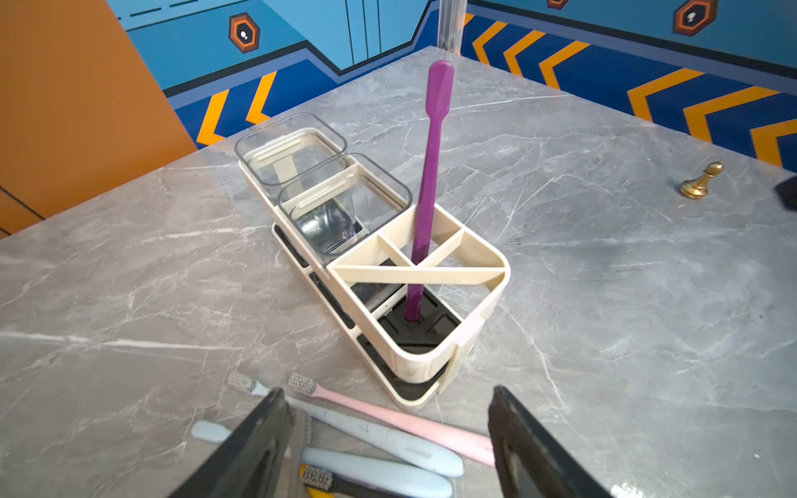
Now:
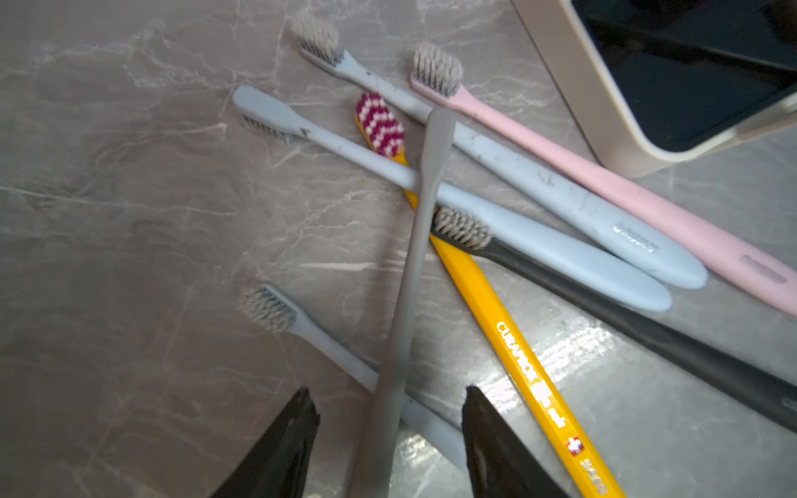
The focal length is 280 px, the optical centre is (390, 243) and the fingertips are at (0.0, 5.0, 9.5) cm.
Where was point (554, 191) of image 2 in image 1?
[370, 435]
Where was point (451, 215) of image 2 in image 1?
[310, 472]
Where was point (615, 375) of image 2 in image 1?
out of view
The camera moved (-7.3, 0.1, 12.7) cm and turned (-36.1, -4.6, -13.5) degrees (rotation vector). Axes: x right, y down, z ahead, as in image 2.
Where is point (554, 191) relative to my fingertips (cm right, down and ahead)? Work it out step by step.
Match in image 1: (370, 435)
Lens distortion: small
Corrected for the turn = (370, 435) rotated by (36.1, 4.6, 13.5) degrees = (377, 230)
Disparity in x = 377 − 554 = -177 px
Pixels from centre = 377 − 390 = -13 px
Depth = (focal length × move right − pixels from centre × move ahead) ÷ disparity = (280 × (-7.3) − (-13) × 12.7) ÷ (-177) = (-2044 − (-165.1)) ÷ (-177) = -1878.9 ÷ (-177) = 10.6 cm
Right of the camera = (x − centre x) × depth ÷ focal length = (554 − 390) × 10.6 ÷ 280 = 6.2 cm
Down from the camera = (y − centre y) × depth ÷ focal length = (191 − 243) × 10.6 ÷ 280 = -2.0 cm
Offset = (right, down, depth) − fingertips = (6.2, -2.0, 10.6) − (0.0, 5.0, 9.5) = (6.2, -7.0, 1.1) cm
Would closing now pinch that exact spot? no
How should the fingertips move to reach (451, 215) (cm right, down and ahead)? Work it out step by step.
Match in image 1: (310, 472)
Lens distortion: small
Corrected for the turn = (310, 472) rotated by (36.1, 4.6, 13.5) degrees = (327, 242)
Disparity in x = 327 − 451 = -124 px
Pixels from centre = 327 − 390 = -63 px
Depth = (focal length × move right − pixels from centre × move ahead) ÷ disparity = (280 × (-7.3) − (-63) × 12.7) ÷ (-124) = (-2044 − (-800.1)) ÷ (-124) = -1243.9 ÷ (-124) = 10.0 cm
Right of the camera = (x − centre x) × depth ÷ focal length = (451 − 390) × 10.0 ÷ 280 = 2.2 cm
Down from the camera = (y − centre y) × depth ÷ focal length = (215 − 243) × 10.0 ÷ 280 = -1.0 cm
Offset = (right, down, depth) − fingertips = (2.2, -1.0, 10.0) − (0.0, 5.0, 9.5) = (2.2, -6.0, 0.5) cm
Would closing now pinch that exact spot? no
